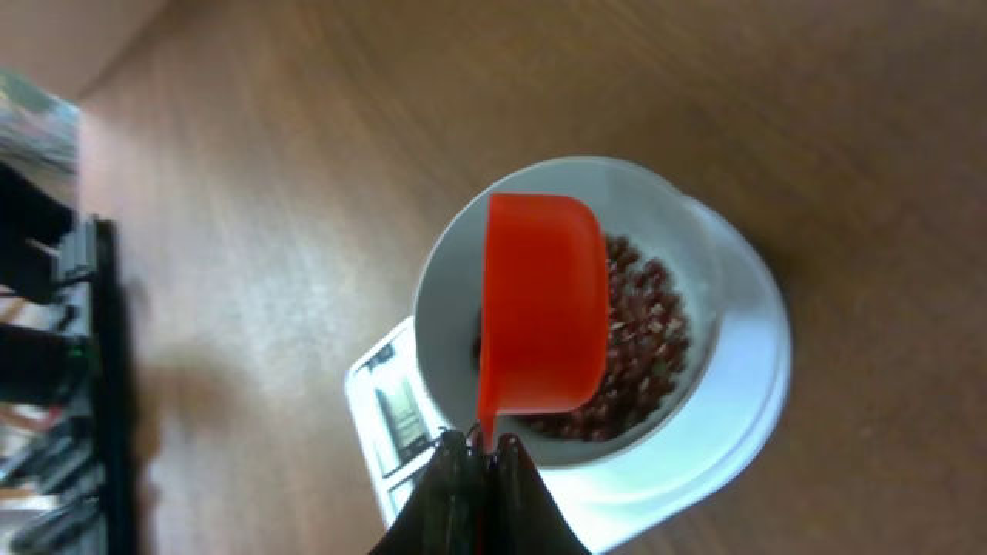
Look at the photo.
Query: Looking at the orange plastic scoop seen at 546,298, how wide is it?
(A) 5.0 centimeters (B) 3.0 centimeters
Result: B
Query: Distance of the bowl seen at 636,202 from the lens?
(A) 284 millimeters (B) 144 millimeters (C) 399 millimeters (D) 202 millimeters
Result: D
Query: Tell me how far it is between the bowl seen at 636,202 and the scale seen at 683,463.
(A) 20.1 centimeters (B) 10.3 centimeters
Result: B
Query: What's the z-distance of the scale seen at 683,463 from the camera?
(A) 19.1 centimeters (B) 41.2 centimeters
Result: A
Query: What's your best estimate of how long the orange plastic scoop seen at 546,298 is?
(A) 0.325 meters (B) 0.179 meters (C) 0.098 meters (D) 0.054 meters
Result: D
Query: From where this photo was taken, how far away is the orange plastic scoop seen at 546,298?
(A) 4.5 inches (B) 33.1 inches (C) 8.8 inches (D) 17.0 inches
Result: A
